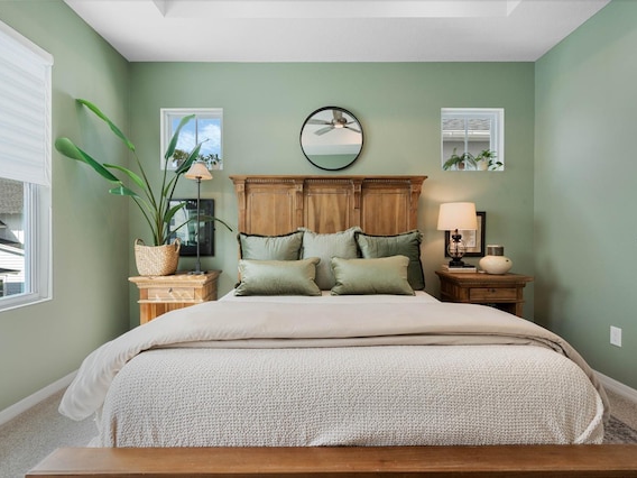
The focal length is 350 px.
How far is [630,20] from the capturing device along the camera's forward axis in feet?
7.89

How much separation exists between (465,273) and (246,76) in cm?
282

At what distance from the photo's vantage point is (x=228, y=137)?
3.49 meters

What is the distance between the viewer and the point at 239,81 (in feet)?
11.4

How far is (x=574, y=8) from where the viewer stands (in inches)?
104

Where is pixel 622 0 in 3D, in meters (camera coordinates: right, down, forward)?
(2.14, -1.67, 2.45)

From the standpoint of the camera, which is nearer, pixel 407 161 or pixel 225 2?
pixel 225 2

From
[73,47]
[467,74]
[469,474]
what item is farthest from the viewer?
[467,74]

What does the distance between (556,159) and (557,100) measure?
0.53 m

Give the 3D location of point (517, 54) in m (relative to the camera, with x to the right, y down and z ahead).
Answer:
(1.88, -1.75, 3.31)

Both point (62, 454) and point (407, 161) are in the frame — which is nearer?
point (62, 454)

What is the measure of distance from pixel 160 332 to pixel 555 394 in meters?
1.48

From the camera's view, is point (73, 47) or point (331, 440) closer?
point (331, 440)

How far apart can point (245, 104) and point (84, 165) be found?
1.51m

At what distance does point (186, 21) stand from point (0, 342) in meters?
2.60

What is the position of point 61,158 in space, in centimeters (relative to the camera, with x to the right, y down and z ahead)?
(-190, -59, 259)

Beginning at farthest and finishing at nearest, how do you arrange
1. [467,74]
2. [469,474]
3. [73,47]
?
[467,74] → [73,47] → [469,474]

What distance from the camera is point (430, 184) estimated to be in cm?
348

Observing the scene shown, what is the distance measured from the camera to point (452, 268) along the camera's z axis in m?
3.26

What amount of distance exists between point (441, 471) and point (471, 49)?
3439mm

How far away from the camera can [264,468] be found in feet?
3.45

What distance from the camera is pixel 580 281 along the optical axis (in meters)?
2.91

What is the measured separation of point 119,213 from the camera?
11.0ft
